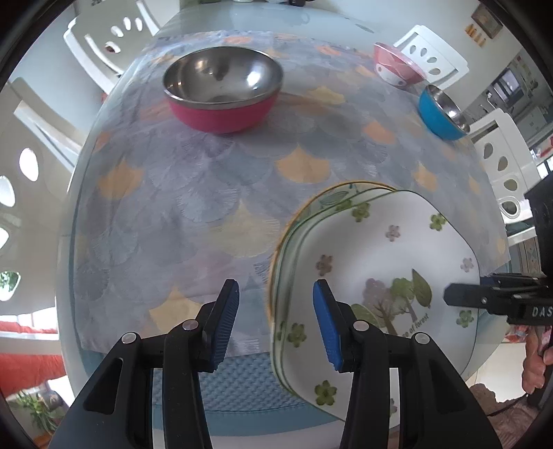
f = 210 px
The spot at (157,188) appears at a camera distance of 17 centimeters.
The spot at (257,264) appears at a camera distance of 17 centimeters.
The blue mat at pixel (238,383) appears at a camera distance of 14 centimeters.
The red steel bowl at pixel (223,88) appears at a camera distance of 20 centimeters.
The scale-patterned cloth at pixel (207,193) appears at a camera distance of 18 centimeters.
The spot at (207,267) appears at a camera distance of 16 centimeters.
